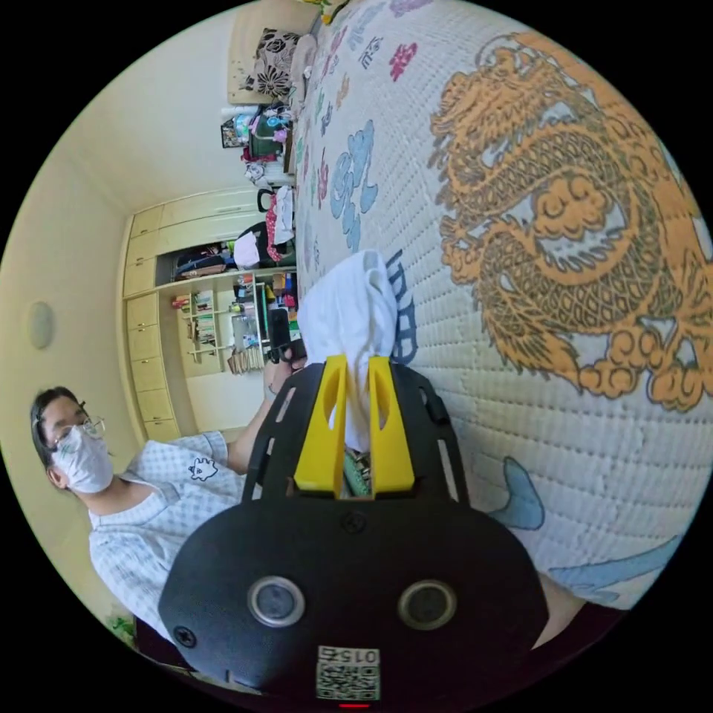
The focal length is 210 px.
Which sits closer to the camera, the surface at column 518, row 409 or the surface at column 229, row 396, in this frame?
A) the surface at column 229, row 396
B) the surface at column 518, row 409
B)

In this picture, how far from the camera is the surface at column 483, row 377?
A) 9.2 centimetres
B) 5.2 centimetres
A)

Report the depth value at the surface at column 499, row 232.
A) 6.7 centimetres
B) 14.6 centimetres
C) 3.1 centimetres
A)

